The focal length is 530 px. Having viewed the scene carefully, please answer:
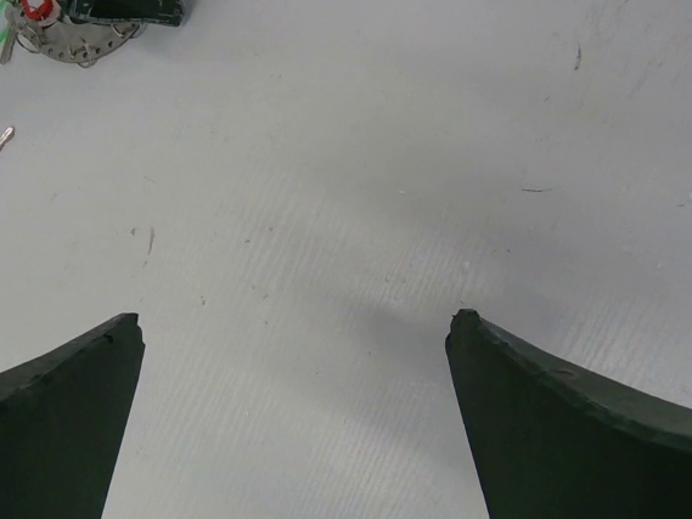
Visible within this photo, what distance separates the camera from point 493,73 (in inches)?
11.07

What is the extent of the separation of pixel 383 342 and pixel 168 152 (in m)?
0.186

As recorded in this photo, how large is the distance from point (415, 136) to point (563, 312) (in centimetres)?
11.8

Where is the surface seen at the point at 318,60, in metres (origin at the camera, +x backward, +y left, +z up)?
(-0.311, 0.017, 0.118)

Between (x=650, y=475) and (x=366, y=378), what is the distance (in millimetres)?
224

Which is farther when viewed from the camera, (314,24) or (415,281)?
(314,24)

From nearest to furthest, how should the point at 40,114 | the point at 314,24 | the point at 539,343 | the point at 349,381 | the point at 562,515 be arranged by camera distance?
the point at 562,515
the point at 539,343
the point at 349,381
the point at 314,24
the point at 40,114

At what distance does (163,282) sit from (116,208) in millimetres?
65

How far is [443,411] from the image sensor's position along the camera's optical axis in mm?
275

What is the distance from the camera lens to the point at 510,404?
11.0 centimetres

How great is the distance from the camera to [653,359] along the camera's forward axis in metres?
0.251

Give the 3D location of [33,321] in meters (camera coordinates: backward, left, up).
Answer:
(-0.359, 0.226, -0.045)

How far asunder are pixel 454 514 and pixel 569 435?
20.9 cm

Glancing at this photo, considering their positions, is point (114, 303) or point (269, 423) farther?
point (114, 303)

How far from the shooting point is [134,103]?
0.347 m

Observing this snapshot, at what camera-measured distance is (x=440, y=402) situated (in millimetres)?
275

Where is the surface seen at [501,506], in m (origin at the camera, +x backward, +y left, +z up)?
(-0.115, -0.033, -0.053)

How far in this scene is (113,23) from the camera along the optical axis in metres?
0.338

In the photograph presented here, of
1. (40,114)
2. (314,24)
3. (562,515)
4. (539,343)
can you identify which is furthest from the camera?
(40,114)

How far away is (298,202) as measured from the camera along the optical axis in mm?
307

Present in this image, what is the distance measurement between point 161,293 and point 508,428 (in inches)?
10.51

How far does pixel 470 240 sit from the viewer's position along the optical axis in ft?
0.911
